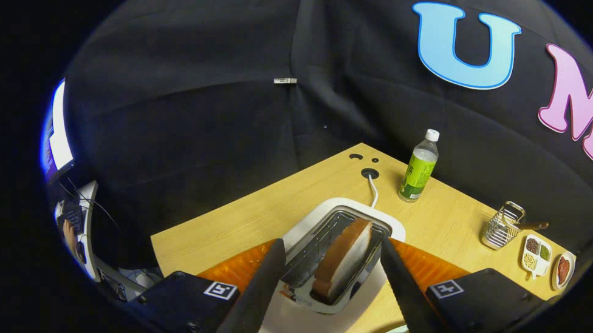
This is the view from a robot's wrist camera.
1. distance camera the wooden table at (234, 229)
Roughly 17 inches
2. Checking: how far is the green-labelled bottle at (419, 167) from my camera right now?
Roughly 15 inches
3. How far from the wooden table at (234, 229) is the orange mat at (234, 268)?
Roughly 14 inches
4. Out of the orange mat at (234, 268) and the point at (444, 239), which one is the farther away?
The point at (444, 239)
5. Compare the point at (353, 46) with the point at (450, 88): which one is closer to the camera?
The point at (450, 88)
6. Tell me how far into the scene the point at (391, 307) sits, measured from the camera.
Roughly 9 inches
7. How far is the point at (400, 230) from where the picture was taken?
Roughly 8 inches
